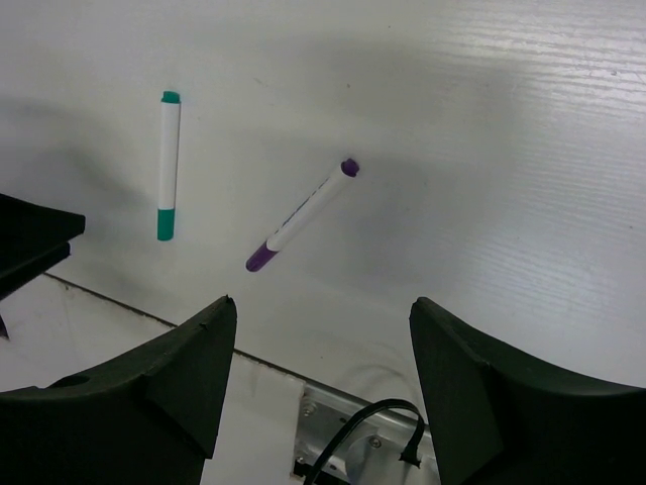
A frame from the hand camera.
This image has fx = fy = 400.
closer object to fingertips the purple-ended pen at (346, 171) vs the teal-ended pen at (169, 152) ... purple-ended pen
